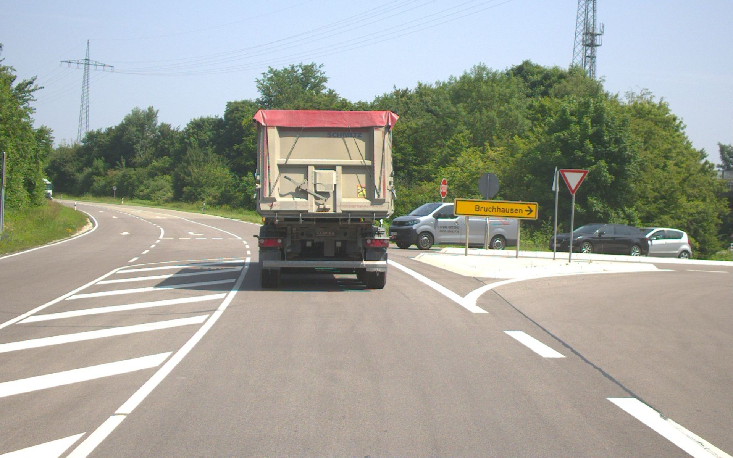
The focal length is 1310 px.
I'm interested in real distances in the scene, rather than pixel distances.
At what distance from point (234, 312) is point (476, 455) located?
37.7 ft

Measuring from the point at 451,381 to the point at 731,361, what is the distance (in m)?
3.82

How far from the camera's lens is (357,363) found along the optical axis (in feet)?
42.6

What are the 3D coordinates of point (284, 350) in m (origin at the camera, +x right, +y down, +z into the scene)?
(-0.86, 1.34, 14.05)

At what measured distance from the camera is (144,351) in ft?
45.6

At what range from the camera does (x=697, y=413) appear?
9.99 meters

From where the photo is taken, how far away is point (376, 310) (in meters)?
19.9

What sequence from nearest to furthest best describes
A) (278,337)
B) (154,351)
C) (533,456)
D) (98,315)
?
(533,456), (154,351), (278,337), (98,315)

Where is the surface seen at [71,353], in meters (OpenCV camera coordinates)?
(-3.00, 1.32, 13.45)

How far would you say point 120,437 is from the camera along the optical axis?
8705 mm

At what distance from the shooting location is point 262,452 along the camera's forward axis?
8136mm

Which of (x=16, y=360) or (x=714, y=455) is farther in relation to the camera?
(x=16, y=360)

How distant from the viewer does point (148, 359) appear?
13058mm

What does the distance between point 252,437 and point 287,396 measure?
189 centimetres

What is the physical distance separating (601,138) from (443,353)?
179 feet

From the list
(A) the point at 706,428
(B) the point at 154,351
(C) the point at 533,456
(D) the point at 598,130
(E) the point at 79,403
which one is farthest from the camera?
(D) the point at 598,130

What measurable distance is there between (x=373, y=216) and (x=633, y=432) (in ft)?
48.5

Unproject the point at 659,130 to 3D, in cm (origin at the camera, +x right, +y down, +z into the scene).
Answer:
(1625, -512, 7186)

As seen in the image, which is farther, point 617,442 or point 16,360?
point 16,360

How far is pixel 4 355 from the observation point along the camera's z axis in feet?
43.6

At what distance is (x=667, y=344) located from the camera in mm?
15601

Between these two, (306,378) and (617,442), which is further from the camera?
(306,378)

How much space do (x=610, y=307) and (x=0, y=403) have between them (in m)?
13.4
